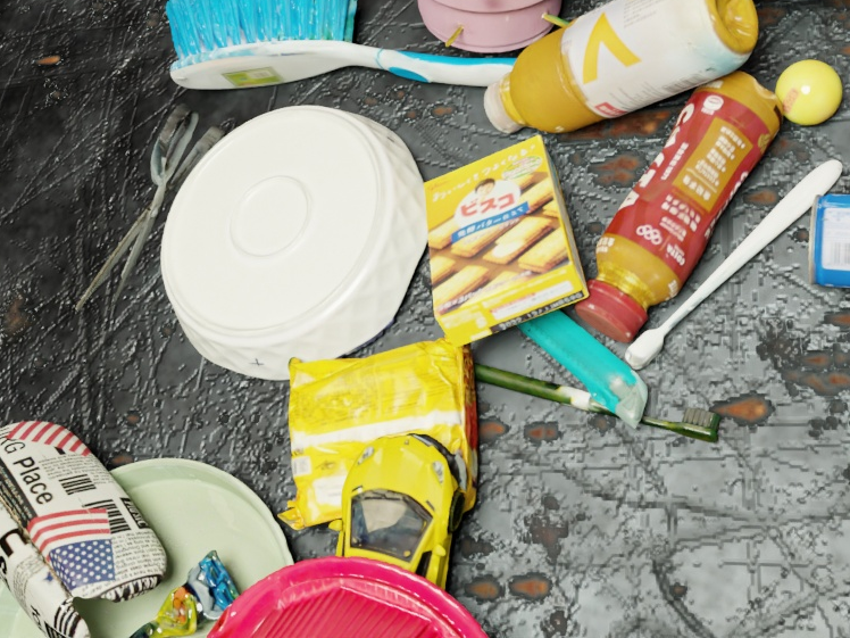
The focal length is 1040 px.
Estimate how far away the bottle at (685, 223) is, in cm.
63.3
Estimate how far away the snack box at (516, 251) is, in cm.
65.1
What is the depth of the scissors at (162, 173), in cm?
74.7
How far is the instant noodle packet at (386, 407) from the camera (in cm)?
63.7
